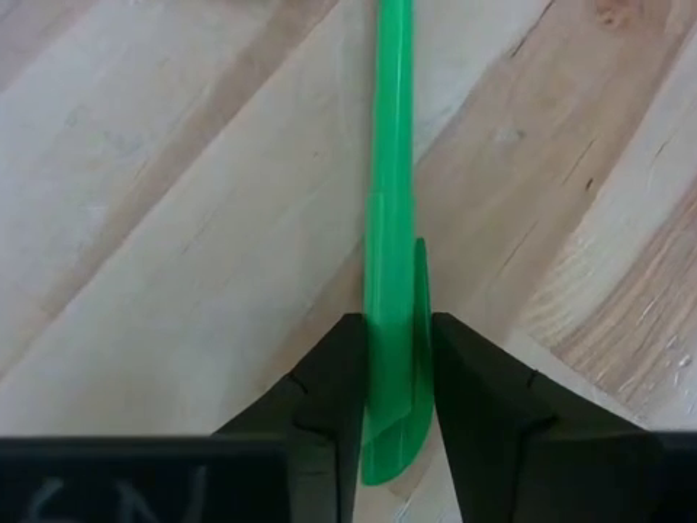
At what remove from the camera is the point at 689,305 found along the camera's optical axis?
0.115 meters

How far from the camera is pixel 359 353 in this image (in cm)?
8.5

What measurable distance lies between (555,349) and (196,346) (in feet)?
0.268

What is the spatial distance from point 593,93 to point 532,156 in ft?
0.086

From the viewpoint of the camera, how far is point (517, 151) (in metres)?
0.117

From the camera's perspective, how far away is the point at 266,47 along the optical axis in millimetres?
115

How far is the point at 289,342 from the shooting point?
104 millimetres

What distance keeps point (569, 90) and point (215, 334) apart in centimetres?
10.7

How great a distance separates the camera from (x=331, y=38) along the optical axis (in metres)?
0.117

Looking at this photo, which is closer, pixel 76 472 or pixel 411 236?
pixel 76 472

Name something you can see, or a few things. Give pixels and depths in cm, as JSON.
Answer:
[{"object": "thin green pen", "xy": [388, 231], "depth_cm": 10.8}]

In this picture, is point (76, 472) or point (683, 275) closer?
point (76, 472)

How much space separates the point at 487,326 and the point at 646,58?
8.8 centimetres

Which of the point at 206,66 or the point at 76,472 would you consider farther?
the point at 206,66

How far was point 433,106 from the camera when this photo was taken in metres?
0.117

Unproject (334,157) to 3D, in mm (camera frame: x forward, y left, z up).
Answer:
(112, 3, 25)

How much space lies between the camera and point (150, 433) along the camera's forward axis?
0.324 ft

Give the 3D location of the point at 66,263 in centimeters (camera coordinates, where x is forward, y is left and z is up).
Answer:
(10.2, 6.0, 0.0)
